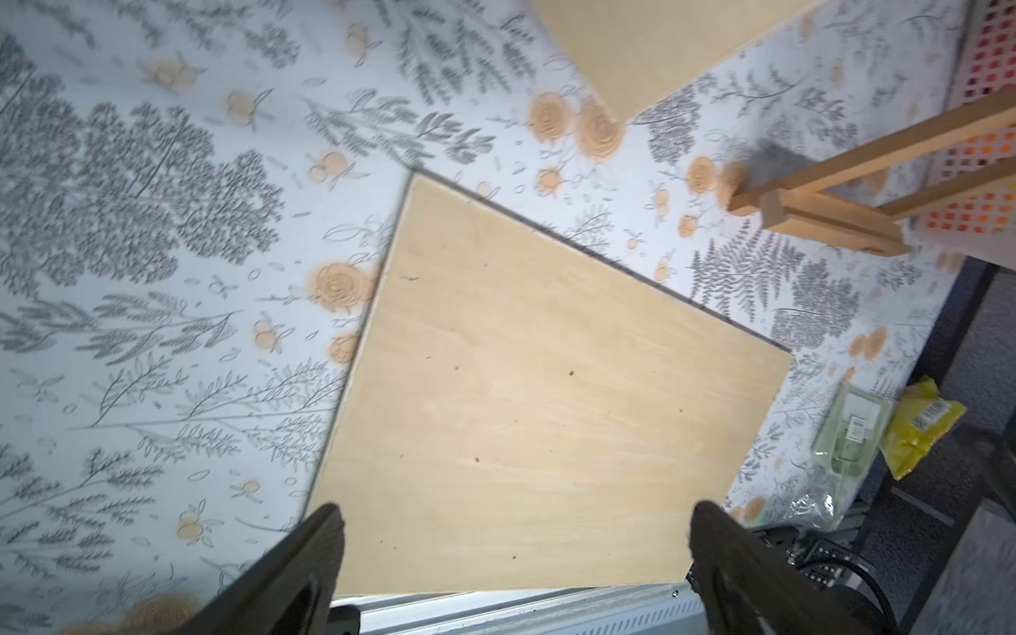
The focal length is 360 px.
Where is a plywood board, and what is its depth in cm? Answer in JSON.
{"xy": [555, 404], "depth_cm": 30.3}
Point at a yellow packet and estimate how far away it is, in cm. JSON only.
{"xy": [926, 415], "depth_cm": 51.0}
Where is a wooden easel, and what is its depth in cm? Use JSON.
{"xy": [806, 212], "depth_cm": 28.2}
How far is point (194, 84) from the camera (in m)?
0.175
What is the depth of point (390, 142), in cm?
21.2
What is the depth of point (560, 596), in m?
0.393
